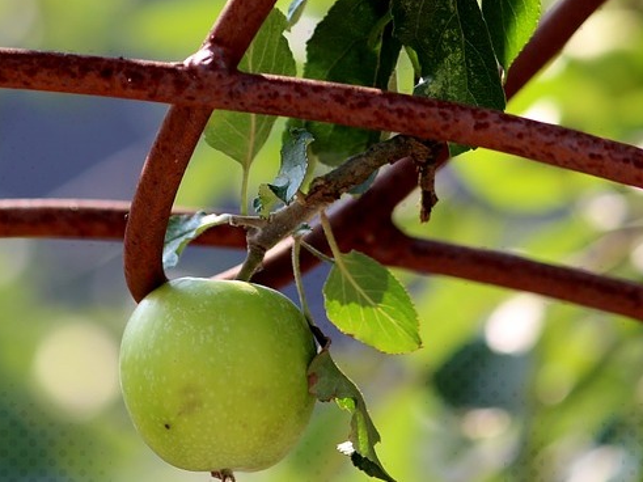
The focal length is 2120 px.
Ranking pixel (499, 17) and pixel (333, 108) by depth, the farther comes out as pixel (499, 17).
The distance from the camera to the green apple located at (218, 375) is fifty-nine centimetres.
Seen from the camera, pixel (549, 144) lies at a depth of fifty-two centimetres.
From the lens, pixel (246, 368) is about fifty-nine centimetres away.
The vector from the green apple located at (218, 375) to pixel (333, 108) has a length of ten centimetres.
